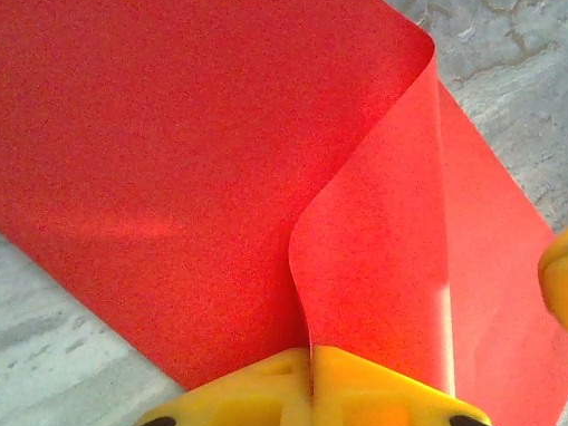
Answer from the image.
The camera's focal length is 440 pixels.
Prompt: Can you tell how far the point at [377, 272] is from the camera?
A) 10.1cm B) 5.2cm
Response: A

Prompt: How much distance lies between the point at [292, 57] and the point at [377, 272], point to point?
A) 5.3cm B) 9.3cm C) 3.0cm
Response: A

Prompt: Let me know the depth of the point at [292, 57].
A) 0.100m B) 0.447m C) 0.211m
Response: A

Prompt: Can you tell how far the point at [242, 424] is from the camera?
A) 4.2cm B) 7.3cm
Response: B

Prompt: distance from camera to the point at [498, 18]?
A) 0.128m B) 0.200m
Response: A

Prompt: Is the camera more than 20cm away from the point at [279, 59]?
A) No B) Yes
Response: A

